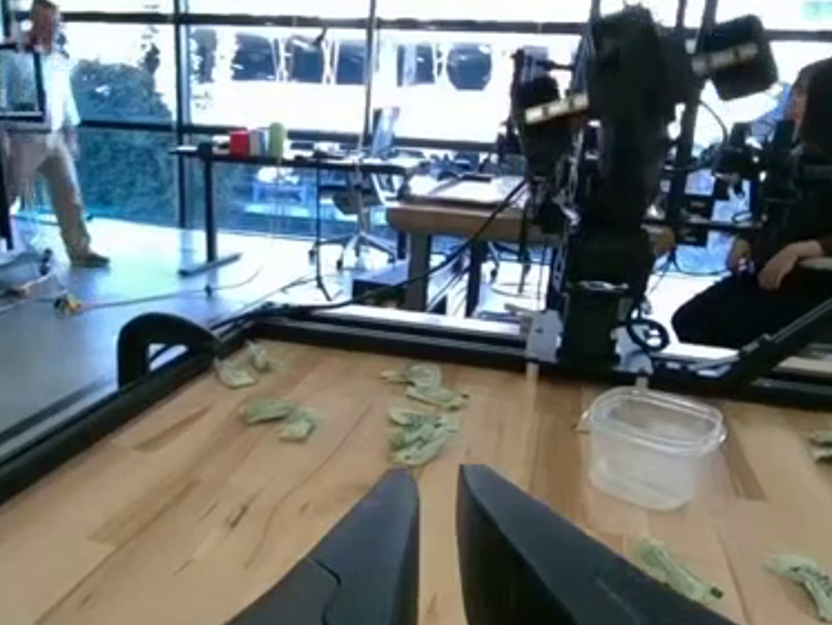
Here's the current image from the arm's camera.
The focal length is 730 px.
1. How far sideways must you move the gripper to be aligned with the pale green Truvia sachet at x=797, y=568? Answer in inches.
9.5 right
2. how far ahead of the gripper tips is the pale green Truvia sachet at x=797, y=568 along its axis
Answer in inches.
10.6
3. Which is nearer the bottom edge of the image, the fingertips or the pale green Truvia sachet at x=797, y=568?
the pale green Truvia sachet at x=797, y=568
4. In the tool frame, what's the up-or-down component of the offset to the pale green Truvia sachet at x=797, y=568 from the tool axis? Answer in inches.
7.9 down
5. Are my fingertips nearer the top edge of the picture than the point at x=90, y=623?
yes
